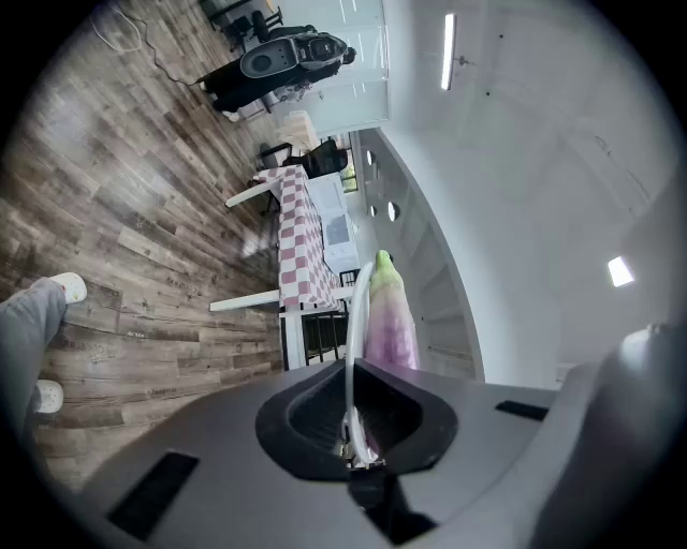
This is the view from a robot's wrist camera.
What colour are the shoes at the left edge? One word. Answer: White
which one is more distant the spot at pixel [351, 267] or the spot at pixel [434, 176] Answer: spot at pixel [434, 176]
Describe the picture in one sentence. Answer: A sideways fisheye view shows a gripper near a purple and green vegetable-like object, in a room with a wood-look floor, a table with a checked cloth, and people's legs and a robot-like machine in view.
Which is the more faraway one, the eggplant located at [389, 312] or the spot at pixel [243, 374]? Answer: spot at pixel [243, 374]
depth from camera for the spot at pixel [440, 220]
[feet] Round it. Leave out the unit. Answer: 6
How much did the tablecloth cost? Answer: The photo can't show what the tablecloth cost, so I can't tell.
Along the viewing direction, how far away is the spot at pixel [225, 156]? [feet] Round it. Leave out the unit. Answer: 4
